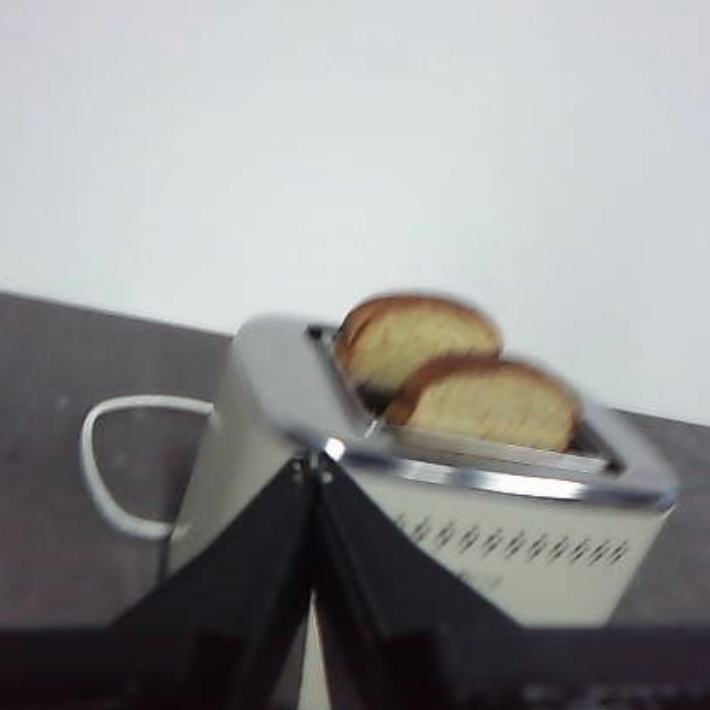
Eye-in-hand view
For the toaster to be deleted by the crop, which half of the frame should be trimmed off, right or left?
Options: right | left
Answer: right
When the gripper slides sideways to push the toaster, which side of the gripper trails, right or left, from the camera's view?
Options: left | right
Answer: left
